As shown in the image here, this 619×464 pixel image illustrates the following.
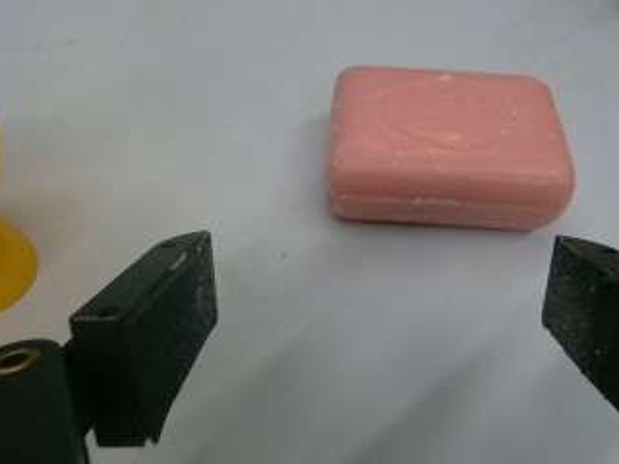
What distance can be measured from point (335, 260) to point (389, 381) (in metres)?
0.04

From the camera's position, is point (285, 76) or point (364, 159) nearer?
point (364, 159)

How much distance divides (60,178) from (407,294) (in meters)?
0.13

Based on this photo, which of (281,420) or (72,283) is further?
(72,283)

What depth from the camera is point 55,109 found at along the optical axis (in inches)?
6.99

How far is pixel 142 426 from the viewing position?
0.212 ft

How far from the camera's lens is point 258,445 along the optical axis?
108mm

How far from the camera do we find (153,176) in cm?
15.7

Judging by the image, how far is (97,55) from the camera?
19.6 cm

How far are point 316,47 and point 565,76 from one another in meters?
0.12

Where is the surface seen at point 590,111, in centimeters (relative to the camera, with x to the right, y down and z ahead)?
(12.1, -5.2, 17.1)

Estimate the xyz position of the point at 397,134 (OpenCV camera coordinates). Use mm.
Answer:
(27, -30, 127)

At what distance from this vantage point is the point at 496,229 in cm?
14.1

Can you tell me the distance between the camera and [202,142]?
0.17 m

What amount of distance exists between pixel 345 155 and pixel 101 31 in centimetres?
15.3

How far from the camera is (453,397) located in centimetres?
11.3
